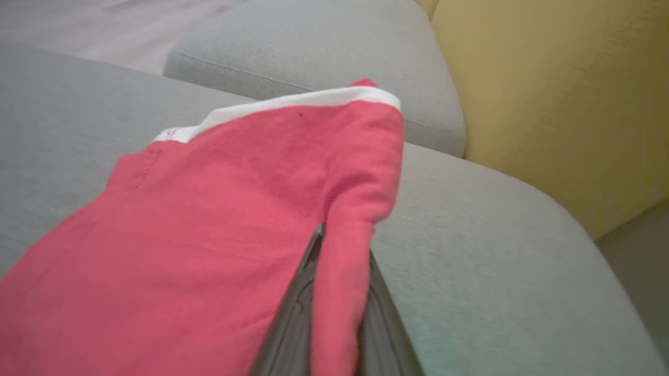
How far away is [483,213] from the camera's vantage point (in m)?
0.249

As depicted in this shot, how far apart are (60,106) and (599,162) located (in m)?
0.645

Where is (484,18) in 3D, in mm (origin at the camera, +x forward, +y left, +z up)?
(613, -365, 469)

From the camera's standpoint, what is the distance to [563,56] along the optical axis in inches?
13.29

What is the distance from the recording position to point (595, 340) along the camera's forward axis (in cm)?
18.2

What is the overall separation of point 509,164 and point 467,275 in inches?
12.71

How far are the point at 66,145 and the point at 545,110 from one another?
541mm

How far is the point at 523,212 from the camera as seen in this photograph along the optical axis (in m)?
0.276

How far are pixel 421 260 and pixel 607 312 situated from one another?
17.6cm

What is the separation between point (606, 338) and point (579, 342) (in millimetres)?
33

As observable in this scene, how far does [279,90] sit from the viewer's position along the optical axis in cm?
42.2

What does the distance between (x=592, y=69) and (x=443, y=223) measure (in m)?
0.307

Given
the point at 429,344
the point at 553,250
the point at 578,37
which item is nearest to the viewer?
the point at 429,344

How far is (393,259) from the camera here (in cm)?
18.2

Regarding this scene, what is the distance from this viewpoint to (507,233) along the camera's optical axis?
0.238 m

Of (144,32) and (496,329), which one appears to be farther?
(144,32)

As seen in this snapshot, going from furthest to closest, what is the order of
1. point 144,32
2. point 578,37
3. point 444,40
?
point 144,32 > point 444,40 > point 578,37

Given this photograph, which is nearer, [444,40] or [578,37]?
[578,37]

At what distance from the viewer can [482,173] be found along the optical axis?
0.319 meters

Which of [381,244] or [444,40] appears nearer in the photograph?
[381,244]

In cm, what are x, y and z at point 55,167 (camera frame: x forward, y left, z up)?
(16.7, 19.1, 2.8)

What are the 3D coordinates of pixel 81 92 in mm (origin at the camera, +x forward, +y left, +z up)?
(235, 243, 111)

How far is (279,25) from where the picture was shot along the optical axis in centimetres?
51.4
